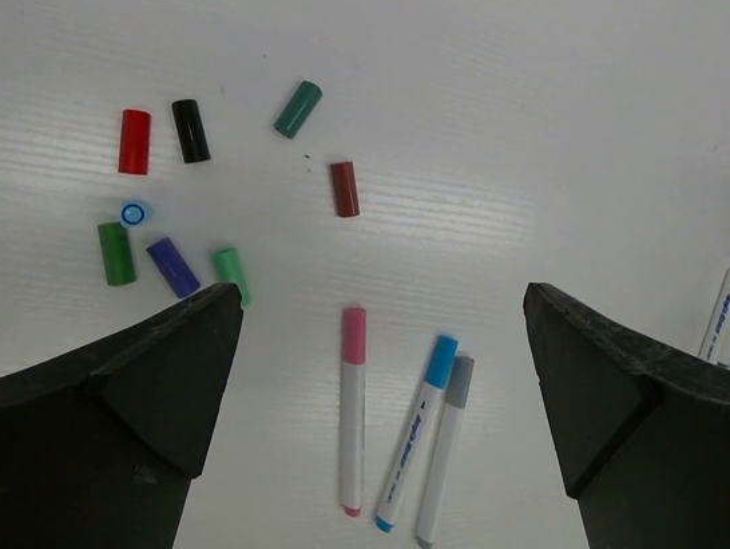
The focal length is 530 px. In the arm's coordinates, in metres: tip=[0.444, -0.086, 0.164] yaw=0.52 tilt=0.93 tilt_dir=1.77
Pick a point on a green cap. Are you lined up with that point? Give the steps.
Green cap: at (120, 273)
Spot straight below the gripper: (287, 260)
Error right in the picture ~ -0.081 m
Error up in the picture ~ -0.003 m
Picture right, in the arm's axes = (cos(yaw), sin(yaw)) = (cos(0.52), sin(0.52)) = (0.868, 0.497)
Picture up, in the arm's axes = (-sin(yaw), cos(yaw)) = (-0.497, 0.868)
Move = error right * picture right + error up * picture up = -0.081 * (0.868, 0.497) + (-0.003) * (-0.497, 0.868) = (-0.069, -0.043) m
Target = tip + move = (0.444, -0.086) + (-0.069, -0.043) = (0.375, -0.129) m
Length of the move = sqrt((-0.069)**2 + (-0.043)**2) = 0.081 m
Lined up (within 0.02 m)? 0.081 >= 0.02, so no
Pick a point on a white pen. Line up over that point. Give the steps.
White pen: at (461, 371)
Spot straight below the gripper: (287, 260)
Error right in the picture ~ 0.106 m
Error up in the picture ~ -0.074 m
Picture right, in the arm's axes = (cos(yaw), sin(yaw)) = (cos(0.52), sin(0.52)) = (0.868, 0.497)
Picture up, in the arm's axes = (-sin(yaw), cos(yaw)) = (-0.497, 0.868)
Move = error right * picture right + error up * picture up = 0.106 * (0.868, 0.497) + (-0.074) * (-0.497, 0.868) = (0.129, -0.012) m
Target = tip + move = (0.444, -0.086) + (0.129, -0.012) = (0.573, -0.098) m
Length of the move = sqrt(0.129**2 + (-0.012)**2) = 0.130 m
Lined up before moving (within 0.02 m)? 0.130 >= 0.02, so no
